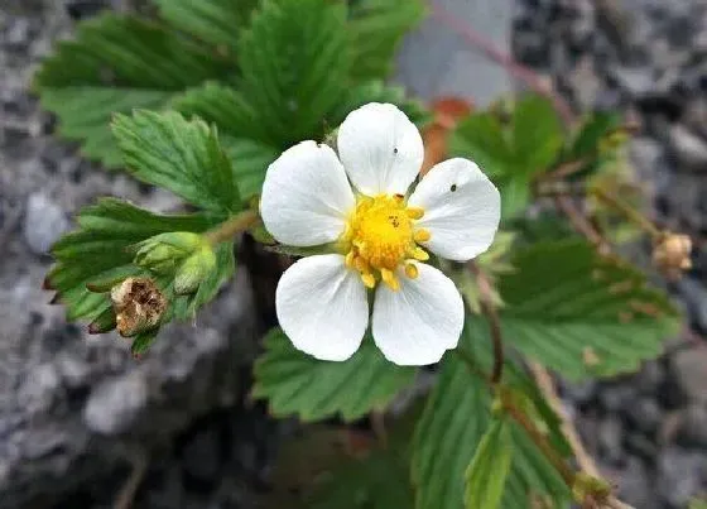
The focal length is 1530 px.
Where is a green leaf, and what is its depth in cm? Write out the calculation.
Position in the image: (118, 77)
Endpoints: (44, 105), (203, 47)
Size in pixels = √((203 - 44)² + (105 - 47)²) = 169 px
True size ≈ 1.7 cm
Depth = focal length · true size / size in pixels = 1530 · 1.7 / 169 = 15.4 cm
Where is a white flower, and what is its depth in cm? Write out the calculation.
Position in the image: (374, 238)
Endpoints: (374, 104), (389, 359)
Size in pixels = √((389 - 374)² + (359 - 104)²) = 255 px
True size ≈ 1.9 cm
Depth = focal length · true size / size in pixels = 1530 · 1.9 / 255 = 11.4 cm
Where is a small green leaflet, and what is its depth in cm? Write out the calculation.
Position in the image: (582, 311)
Endpoints: (499, 286), (671, 336)
Size in pixels = √((671 - 499)² + (336 - 286)²) = 179 px
True size ≈ 1.7 cm
Depth = focal length · true size / size in pixels = 1530 · 1.7 / 179 = 14.5 cm
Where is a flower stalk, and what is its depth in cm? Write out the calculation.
Position in the image: (491, 321)
Endpoints: (472, 262), (500, 380)
Size in pixels = √((500 - 472)² + (380 - 262)²) = 121 px
True size ≈ 1.1 cm
Depth = focal length · true size / size in pixels = 1530 · 1.1 / 121 = 13.9 cm
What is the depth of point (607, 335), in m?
0.148
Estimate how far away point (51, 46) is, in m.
0.153
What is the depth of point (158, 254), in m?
0.109
